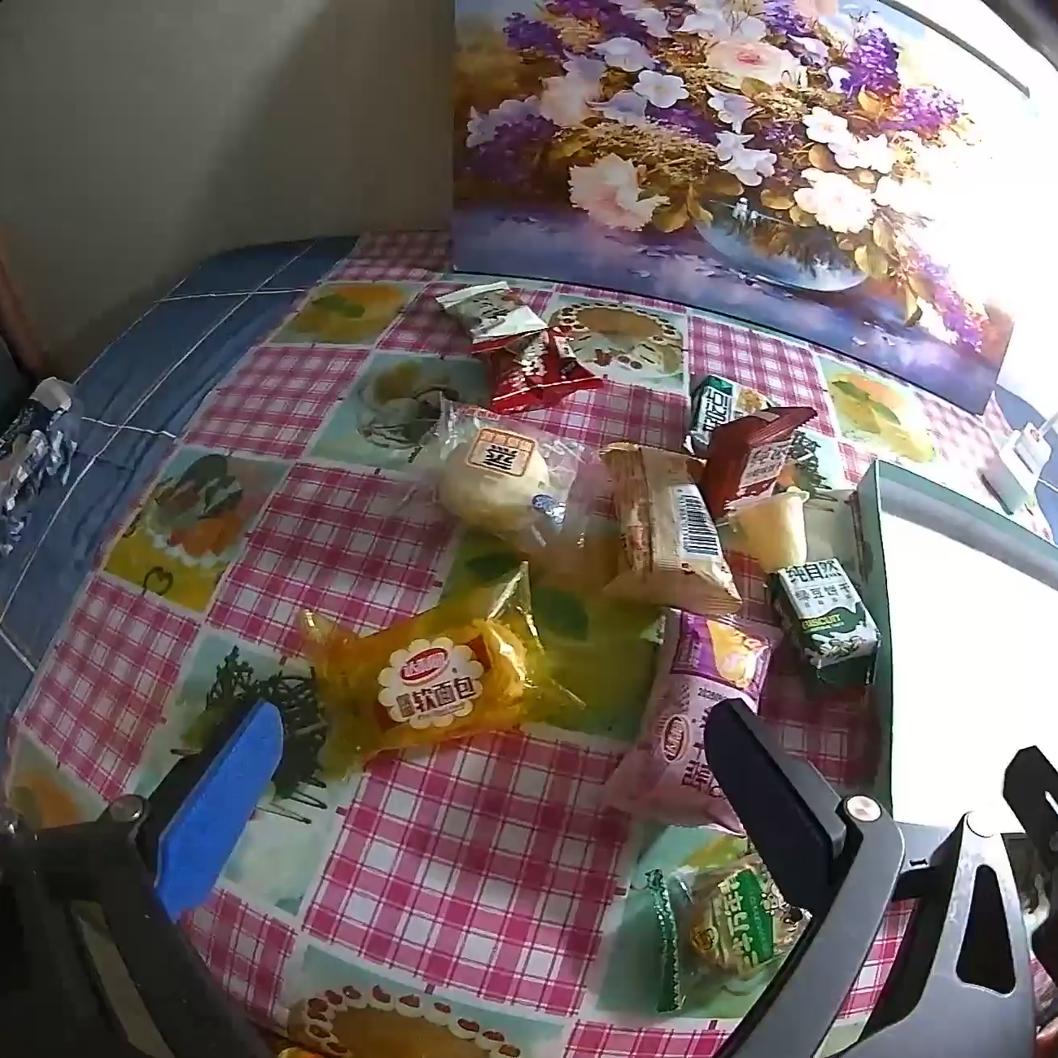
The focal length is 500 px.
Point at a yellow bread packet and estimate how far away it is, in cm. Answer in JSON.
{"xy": [458, 670], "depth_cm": 19.3}
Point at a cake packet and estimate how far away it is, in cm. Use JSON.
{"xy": [494, 317], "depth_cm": 35.5}
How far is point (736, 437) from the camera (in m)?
0.219
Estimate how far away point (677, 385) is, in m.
0.333
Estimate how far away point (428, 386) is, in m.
0.345
